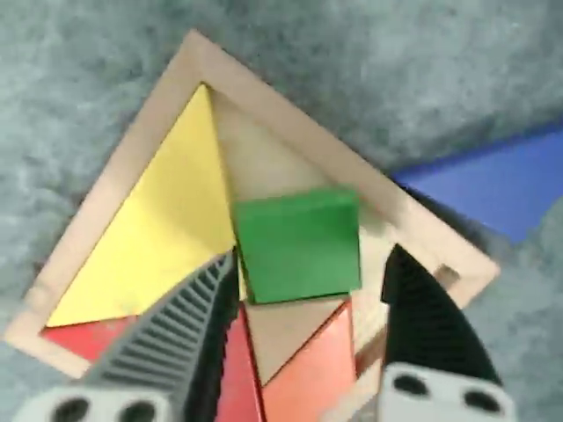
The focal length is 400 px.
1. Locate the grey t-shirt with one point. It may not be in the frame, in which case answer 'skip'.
skip
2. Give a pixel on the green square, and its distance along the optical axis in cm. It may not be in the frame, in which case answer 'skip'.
x=299, y=247, 11.7 centimeters
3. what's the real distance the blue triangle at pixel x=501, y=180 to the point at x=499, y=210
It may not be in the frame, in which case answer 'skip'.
0.9 centimeters
